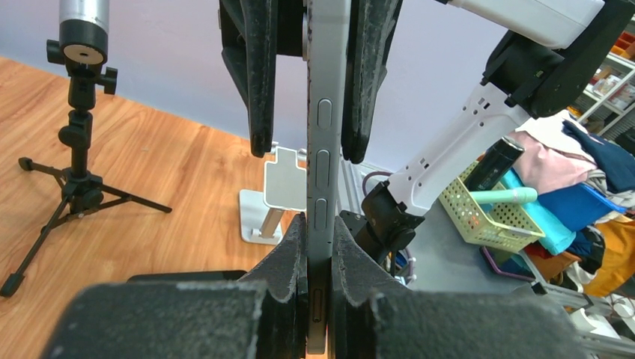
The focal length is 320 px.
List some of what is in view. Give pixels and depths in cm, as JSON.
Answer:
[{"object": "side buttons", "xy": [324, 161], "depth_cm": 8.2}, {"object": "phone", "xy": [323, 134], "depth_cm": 8.0}]

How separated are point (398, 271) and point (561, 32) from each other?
1.384 feet

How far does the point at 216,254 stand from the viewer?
0.45 metres

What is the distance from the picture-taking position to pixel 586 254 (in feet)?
3.08

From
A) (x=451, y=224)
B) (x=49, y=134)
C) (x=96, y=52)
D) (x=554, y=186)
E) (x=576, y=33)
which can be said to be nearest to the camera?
(x=96, y=52)

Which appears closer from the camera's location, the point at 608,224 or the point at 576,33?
the point at 576,33

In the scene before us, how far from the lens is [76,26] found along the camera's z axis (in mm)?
238

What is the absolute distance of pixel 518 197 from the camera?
84.3cm

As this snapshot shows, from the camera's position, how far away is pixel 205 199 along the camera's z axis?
51.4cm

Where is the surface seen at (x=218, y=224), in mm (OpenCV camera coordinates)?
(-158, 64, 487)

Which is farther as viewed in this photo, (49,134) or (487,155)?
(487,155)

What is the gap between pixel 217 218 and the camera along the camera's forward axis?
49.6 cm

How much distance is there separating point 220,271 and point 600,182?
962 mm

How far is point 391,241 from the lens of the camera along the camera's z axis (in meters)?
0.49

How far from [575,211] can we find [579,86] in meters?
0.66

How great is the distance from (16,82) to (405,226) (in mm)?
656

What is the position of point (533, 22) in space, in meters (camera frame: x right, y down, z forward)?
(0.201, -0.153, 0.305)

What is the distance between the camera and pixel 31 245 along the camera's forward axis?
35.4 cm
